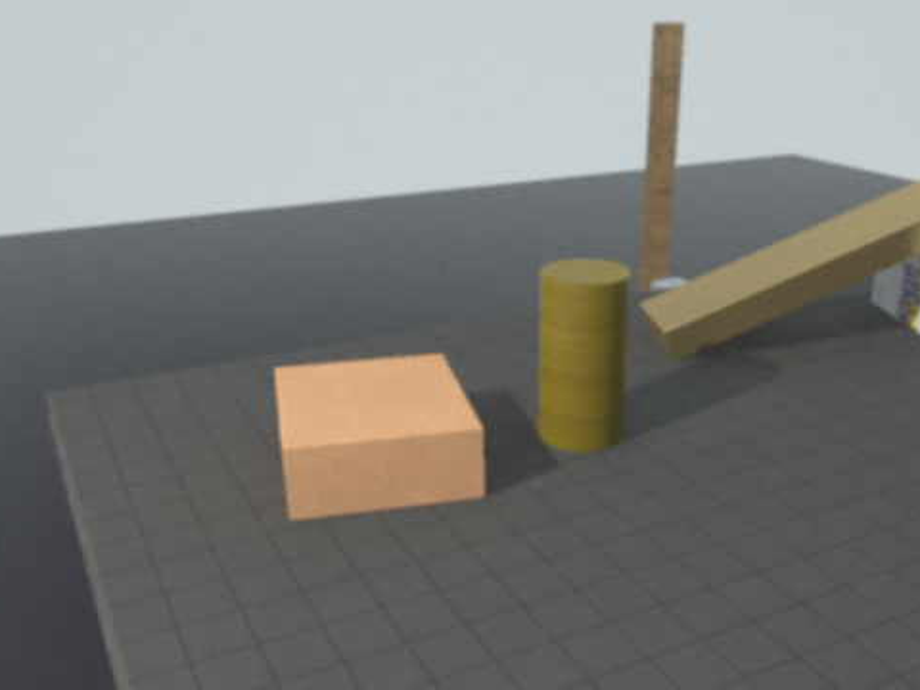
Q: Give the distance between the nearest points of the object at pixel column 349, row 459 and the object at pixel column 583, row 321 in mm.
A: 42
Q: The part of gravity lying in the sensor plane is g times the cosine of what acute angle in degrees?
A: 21
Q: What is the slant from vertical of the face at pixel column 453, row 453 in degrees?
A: 0
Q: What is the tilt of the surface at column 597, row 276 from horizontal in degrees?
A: 2
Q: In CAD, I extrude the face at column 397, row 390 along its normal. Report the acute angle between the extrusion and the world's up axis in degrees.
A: 0
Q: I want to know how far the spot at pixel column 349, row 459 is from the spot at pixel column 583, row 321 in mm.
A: 127
